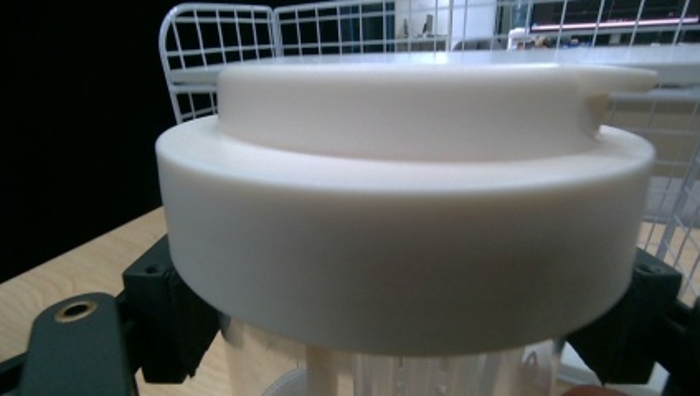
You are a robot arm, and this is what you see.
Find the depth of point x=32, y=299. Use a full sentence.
From the viewpoint of this photo, point x=32, y=299 is 36.2 cm away.
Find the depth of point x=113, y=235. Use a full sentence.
From the viewpoint of this photo, point x=113, y=235 is 47.3 cm away.
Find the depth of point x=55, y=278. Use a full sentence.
From the viewpoint of this photo, point x=55, y=278 is 39.3 cm away.
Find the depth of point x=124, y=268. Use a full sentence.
From the viewpoint of this photo, point x=124, y=268 is 40.1 cm away.
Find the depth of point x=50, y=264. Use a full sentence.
From the viewpoint of this photo, point x=50, y=264 is 41.7 cm away.
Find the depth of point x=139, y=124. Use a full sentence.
From the viewpoint of this photo, point x=139, y=124 is 106.0 cm away.
